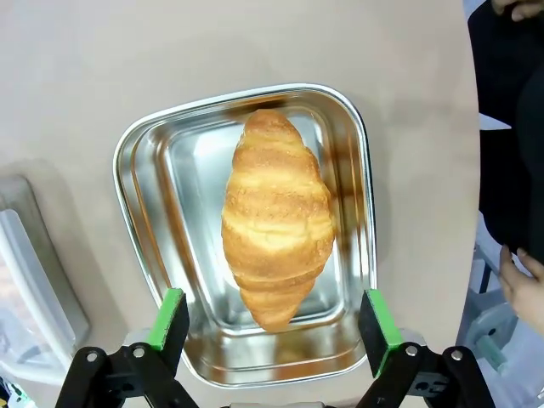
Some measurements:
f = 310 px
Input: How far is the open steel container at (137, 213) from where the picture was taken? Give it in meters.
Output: I'd estimate 0.157 meters.
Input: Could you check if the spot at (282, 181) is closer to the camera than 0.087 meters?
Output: No.
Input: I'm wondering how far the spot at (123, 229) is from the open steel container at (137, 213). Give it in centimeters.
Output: I'd say 6.9 centimeters.
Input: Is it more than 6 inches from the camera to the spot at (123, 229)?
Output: Yes.
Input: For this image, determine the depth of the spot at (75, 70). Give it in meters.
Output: 0.173 meters.
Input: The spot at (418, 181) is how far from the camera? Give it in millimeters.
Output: Estimated at 202 millimeters.
